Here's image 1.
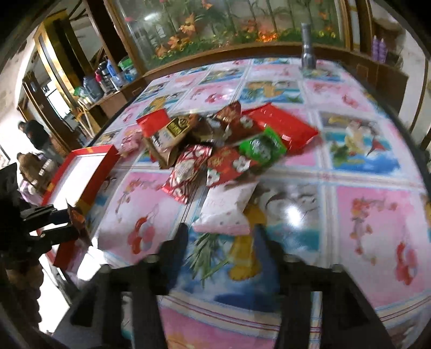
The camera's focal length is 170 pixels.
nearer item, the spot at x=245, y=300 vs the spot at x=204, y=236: The spot at x=245, y=300
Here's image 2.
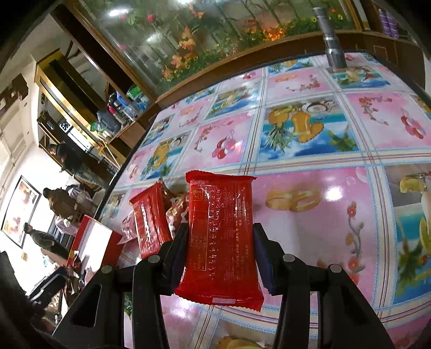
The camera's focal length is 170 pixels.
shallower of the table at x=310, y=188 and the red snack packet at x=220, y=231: The red snack packet
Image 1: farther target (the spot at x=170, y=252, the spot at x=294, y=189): The spot at x=294, y=189
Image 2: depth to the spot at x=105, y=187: 292.4 centimetres
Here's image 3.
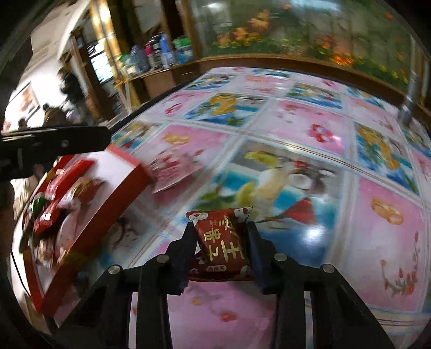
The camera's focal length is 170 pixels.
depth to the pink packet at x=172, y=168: 16.1 centimetres
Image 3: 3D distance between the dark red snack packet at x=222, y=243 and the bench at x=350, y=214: 11.8 centimetres
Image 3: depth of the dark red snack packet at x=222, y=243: 10.2 centimetres
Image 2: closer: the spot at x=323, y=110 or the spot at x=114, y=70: The spot at x=323, y=110
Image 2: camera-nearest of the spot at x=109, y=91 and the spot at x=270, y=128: The spot at x=270, y=128
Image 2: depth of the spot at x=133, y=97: 119.1 centimetres
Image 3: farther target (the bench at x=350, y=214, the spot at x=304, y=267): The bench at x=350, y=214
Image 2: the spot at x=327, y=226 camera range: 11.3 centimetres
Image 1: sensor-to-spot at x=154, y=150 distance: 20.9 centimetres
